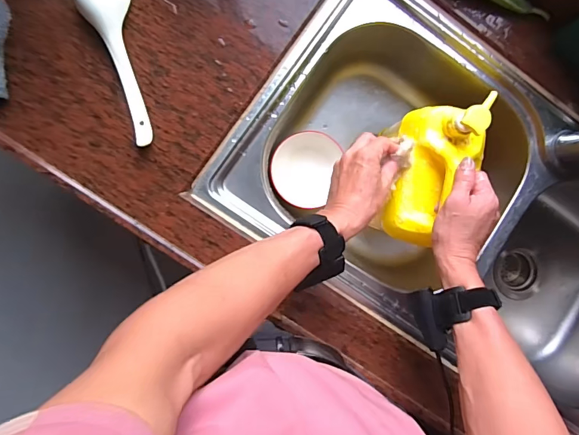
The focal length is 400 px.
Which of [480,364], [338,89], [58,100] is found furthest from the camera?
[338,89]

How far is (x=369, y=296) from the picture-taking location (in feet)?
1.877

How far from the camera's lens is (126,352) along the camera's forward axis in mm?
298

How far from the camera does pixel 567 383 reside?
67.6cm

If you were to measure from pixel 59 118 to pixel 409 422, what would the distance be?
534mm

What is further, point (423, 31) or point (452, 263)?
point (423, 31)

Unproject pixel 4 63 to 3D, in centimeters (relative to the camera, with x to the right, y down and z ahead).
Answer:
(-34.3, -19.2, 52.4)

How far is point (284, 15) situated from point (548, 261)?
2.204 feet

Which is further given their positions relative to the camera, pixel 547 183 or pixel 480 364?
pixel 547 183

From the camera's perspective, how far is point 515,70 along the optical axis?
52.9 centimetres

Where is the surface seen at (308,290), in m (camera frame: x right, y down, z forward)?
(0.030, 0.096, 0.556)

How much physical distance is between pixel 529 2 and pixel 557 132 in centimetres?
19.5

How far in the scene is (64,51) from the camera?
531mm

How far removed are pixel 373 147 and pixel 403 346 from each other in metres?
0.280

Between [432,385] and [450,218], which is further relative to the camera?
[432,385]

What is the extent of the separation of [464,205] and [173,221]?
363mm

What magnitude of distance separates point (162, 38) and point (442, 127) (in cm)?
38.4

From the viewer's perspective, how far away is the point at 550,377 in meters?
0.708

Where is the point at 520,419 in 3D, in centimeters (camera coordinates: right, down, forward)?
(20.0, 17.2, 34.1)

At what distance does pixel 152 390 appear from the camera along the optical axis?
0.921 feet

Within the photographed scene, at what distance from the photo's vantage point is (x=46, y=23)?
20.67 inches

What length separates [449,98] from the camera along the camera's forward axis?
2.299ft

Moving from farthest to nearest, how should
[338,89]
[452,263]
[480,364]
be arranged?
[338,89] > [452,263] > [480,364]
